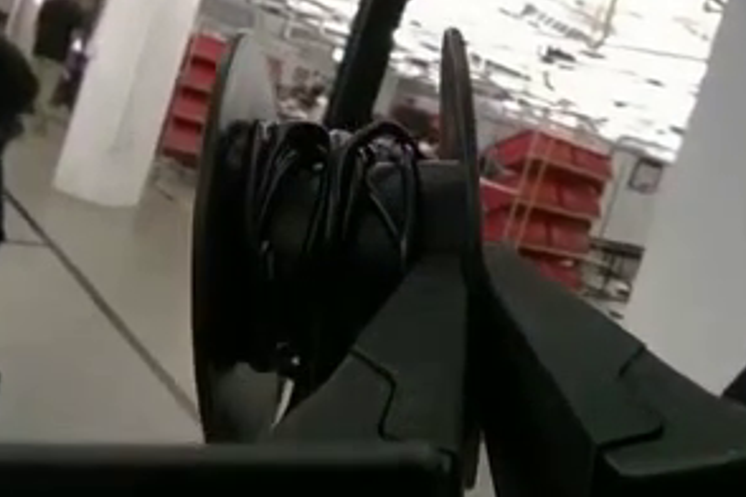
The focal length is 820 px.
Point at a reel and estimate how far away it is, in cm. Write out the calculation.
Pixel: (331, 206)
Edges: (194, 239), (478, 232)
Apparent size = sqrt((478 - 194)^2 + (239 - 232)^2) = 284 px
Actual size: about 3.9 cm
Depth = focal length * actual size / apparent size = 820 * 3.9 / 284 = 11.3 cm
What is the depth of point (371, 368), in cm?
6.9
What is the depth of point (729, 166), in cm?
346.0
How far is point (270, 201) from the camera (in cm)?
11.5
